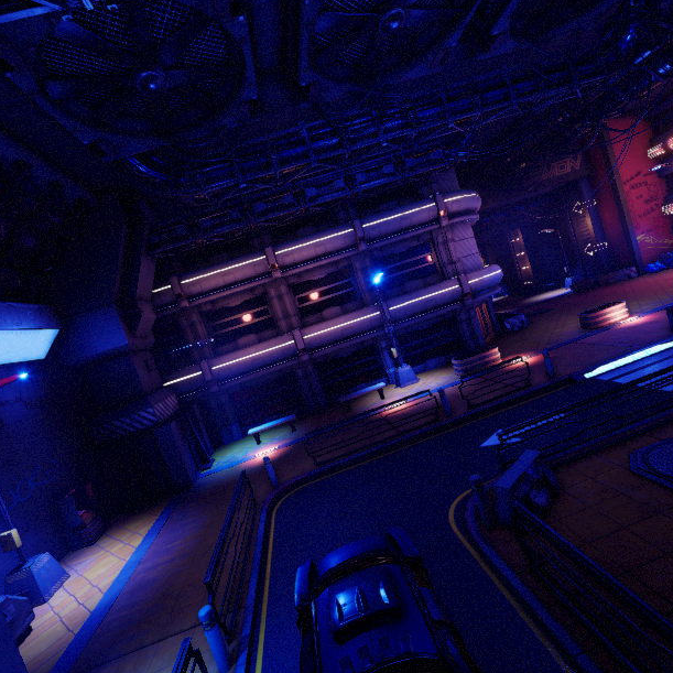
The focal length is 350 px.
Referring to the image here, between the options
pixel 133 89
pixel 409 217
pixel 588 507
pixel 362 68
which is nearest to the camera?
pixel 588 507

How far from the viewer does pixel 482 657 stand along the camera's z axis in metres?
4.94

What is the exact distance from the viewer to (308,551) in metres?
8.38

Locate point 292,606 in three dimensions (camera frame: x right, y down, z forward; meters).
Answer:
(-0.87, 5.31, 6.89)

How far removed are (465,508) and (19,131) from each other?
1555 cm

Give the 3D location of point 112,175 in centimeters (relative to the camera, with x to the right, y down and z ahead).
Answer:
(-863, -621, 1350)

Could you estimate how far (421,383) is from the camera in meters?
18.6

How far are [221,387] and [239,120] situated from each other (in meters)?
12.7

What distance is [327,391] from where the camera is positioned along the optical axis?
20439 millimetres

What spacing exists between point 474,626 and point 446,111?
43.9 feet

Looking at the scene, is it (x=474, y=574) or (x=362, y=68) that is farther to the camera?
(x=362, y=68)

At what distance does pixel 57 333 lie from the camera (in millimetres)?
14062

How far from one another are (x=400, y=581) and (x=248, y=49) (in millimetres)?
10939

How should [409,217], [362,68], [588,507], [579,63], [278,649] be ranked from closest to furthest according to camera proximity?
[278,649] → [588,507] → [362,68] → [579,63] → [409,217]

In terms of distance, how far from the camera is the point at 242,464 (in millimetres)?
15255

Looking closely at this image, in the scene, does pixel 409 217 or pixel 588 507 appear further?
pixel 409 217

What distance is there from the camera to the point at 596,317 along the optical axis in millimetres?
18103

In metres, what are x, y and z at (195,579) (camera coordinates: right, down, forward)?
(-3.38, 5.83, 8.34)

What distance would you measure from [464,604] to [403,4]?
12898mm

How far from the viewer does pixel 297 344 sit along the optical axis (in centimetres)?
1876

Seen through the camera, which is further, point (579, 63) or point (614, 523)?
point (579, 63)

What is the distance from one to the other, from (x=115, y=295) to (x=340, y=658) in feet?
49.7

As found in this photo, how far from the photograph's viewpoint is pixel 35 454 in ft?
39.8
